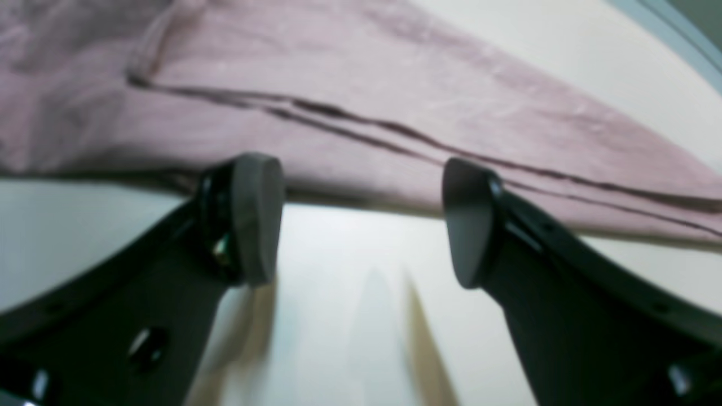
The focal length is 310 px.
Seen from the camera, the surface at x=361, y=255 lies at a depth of 15.0cm.
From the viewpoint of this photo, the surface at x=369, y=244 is 15.3cm away.
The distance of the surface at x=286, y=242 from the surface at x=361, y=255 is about 3.6cm.
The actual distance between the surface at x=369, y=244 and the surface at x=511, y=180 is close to 9.5cm.
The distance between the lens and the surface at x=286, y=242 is 14.7cm.
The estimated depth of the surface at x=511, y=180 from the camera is 18.1cm.
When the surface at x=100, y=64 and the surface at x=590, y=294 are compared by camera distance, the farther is the surface at x=100, y=64.
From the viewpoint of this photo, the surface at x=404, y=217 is 16.4cm away.
